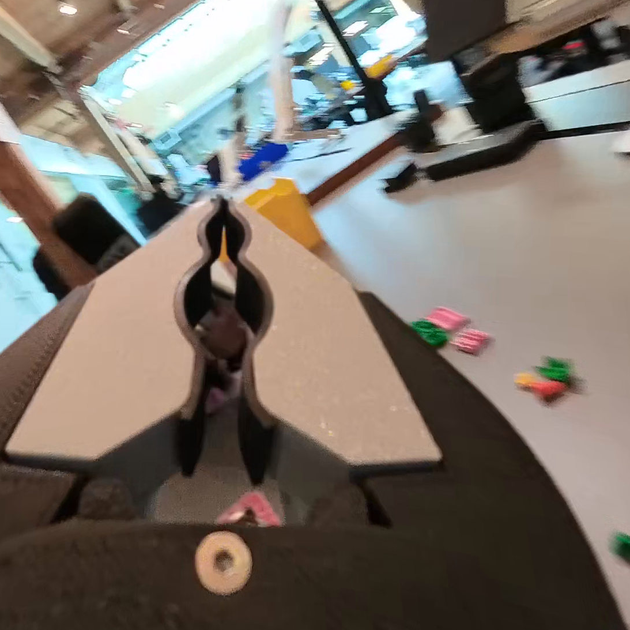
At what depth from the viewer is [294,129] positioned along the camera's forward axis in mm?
1343

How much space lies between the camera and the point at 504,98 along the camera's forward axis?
2.225ft

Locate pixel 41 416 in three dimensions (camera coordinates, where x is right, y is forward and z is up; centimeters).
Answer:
(-4.1, 6.6, -1.5)

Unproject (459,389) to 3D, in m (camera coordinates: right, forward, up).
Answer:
(0.022, 0.083, -0.011)

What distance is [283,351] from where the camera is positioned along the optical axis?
0.273ft

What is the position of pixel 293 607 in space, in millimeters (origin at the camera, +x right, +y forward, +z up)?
(-3, 52, -28)

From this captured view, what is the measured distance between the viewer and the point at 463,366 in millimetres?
317

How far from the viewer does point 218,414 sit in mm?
429

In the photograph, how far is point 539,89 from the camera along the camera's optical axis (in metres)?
0.730

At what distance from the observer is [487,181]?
0.540 meters

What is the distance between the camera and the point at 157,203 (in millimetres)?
4023

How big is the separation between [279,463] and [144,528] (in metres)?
0.027

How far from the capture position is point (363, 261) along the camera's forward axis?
1.802 ft
